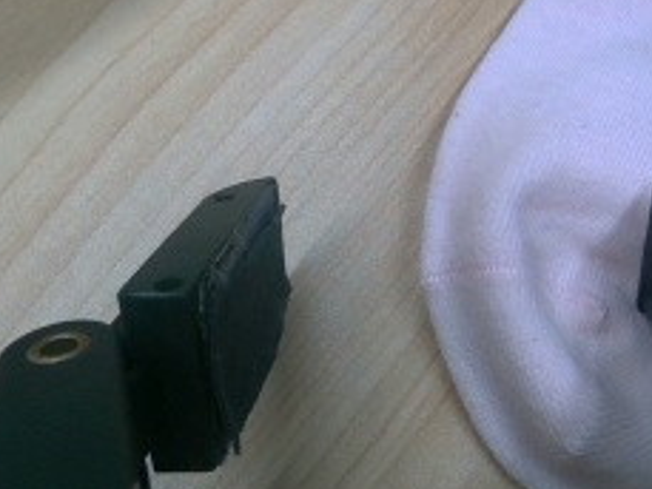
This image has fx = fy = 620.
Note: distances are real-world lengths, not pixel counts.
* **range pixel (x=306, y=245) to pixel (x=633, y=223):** 5.5 centimetres
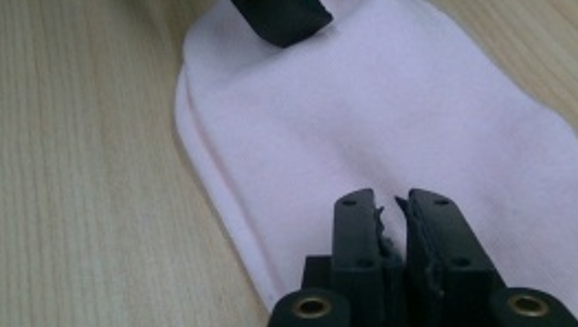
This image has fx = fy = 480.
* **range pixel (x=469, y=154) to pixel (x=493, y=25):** 7.9 centimetres
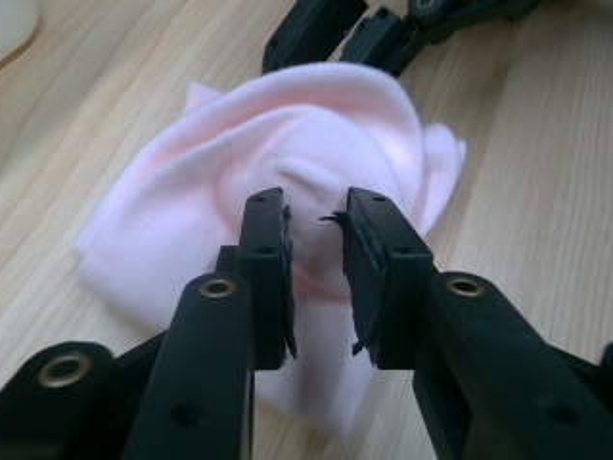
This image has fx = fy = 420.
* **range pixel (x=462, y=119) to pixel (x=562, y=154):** 3.9 centimetres
